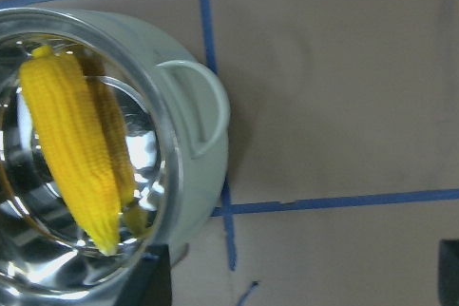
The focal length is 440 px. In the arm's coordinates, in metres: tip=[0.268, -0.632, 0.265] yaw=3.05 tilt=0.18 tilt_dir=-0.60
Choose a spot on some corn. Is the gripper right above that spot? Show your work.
Corn: pixel (56, 92)
Spot straight below the gripper: (327, 148)
Gap right in the image ≈ -0.214 m
Gap up in the image ≈ 0.060 m
Image right, in the arm's axes = (cos(yaw), sin(yaw)) = (cos(3.05), sin(3.05)) = (-0.996, 0.091)
Image up, in the arm's axes = (-sin(yaw), cos(yaw)) = (-0.091, -0.996)
Move = gap right · image right + gap up · image up = -0.214 · (-0.996, 0.091) + 0.060 · (-0.091, -0.996) = (0.208, -0.079) m
Target = tip + move = (0.268, -0.632) + (0.208, -0.079) = (0.476, -0.711) m
Length of the move = √(0.208² + (-0.079)²) = 0.222 m
Lined up (within 0.02 m)? 0.222 ≥ 0.02, so no
